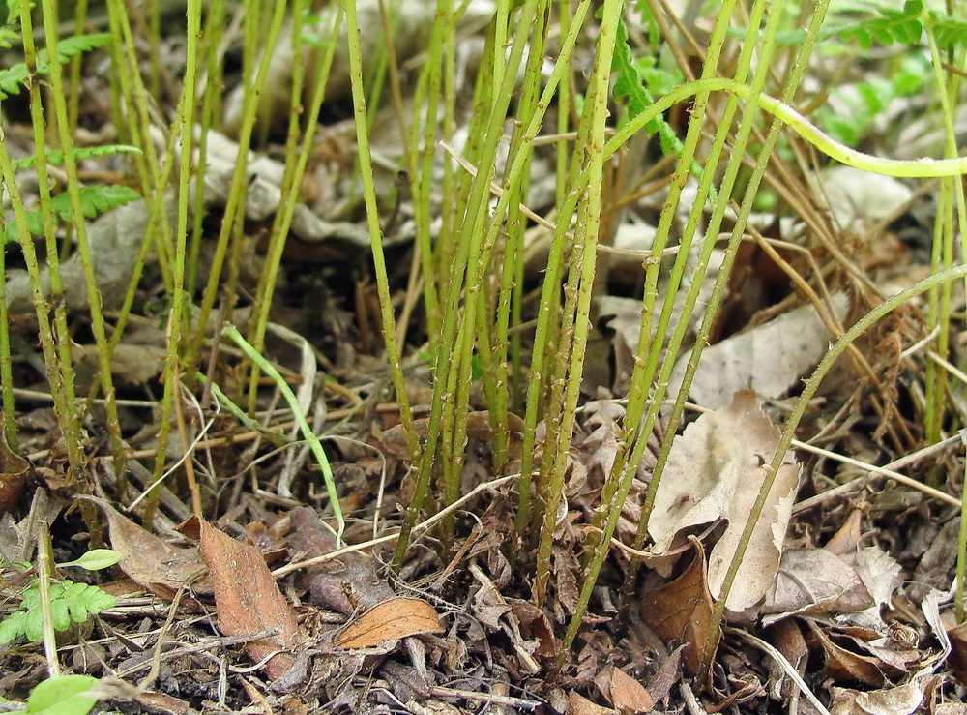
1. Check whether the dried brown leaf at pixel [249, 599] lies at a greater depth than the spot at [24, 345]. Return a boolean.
False
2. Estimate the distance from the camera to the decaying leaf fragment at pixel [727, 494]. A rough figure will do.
~372 mm.
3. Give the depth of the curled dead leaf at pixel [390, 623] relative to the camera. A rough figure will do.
~343 mm.
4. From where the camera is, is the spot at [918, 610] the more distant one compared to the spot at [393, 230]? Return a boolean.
False
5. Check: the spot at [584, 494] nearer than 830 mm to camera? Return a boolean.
True
